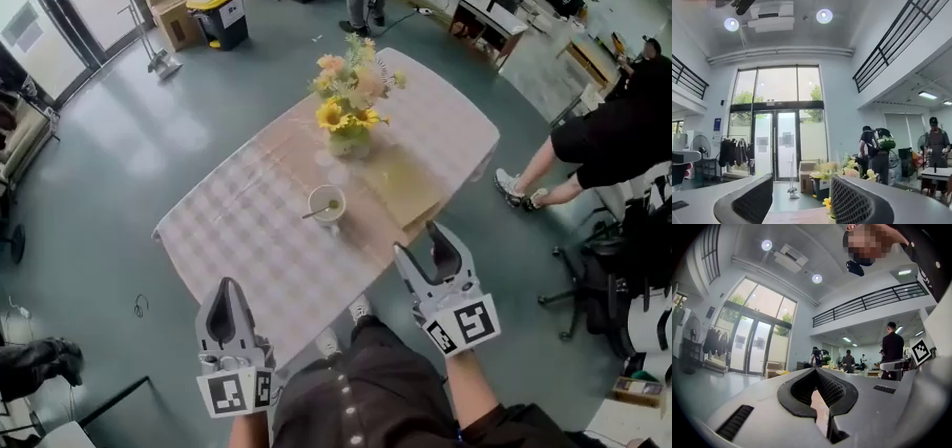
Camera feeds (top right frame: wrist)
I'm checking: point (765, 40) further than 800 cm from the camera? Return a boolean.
false

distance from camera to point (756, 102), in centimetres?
336.5 cm

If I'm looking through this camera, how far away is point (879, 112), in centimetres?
368.1 cm

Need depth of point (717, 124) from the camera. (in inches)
106.2 in

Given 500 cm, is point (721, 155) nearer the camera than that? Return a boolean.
true

